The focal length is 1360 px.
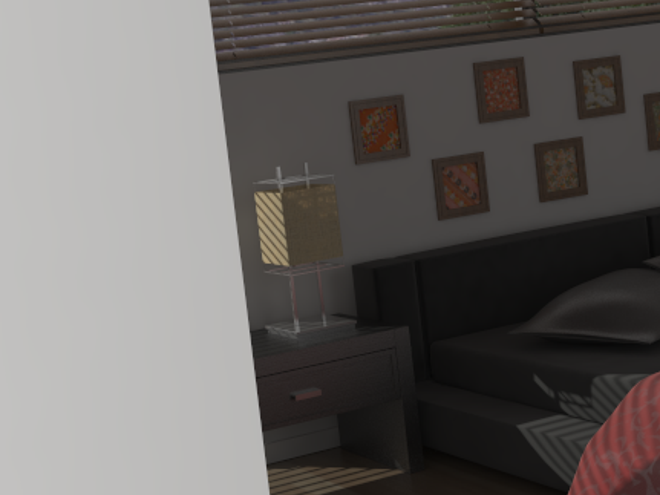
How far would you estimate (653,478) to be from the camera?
10.2 feet

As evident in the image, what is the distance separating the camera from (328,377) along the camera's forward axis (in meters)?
3.79

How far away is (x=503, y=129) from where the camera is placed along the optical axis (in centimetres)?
458

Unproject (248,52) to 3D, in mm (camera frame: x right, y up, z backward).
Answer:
(-265, 635, -4416)

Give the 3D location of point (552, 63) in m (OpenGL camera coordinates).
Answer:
(0.75, 0.62, -4.66)

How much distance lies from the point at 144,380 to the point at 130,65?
11cm

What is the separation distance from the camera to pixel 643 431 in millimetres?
3228

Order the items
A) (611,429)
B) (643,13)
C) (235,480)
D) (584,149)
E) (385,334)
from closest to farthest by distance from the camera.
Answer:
(235,480) → (611,429) → (385,334) → (584,149) → (643,13)

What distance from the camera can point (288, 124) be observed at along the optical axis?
13.7 feet

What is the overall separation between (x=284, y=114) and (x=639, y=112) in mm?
1400

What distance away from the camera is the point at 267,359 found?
12.1 feet

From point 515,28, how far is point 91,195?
4645 mm

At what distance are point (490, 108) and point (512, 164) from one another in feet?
0.68

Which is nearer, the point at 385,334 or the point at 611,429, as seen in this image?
the point at 611,429

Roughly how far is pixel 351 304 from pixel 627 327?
0.91m

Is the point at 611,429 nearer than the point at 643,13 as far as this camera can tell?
Yes

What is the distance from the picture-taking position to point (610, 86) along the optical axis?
15.7ft

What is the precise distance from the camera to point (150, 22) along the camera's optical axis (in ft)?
1.47

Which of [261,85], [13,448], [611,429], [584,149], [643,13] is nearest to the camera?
[13,448]

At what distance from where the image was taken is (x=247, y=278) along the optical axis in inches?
163

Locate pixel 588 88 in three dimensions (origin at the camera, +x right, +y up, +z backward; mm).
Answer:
(883, 547, -4740)

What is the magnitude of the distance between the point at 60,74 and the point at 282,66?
4.11m

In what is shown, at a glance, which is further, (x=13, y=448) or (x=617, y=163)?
(x=617, y=163)
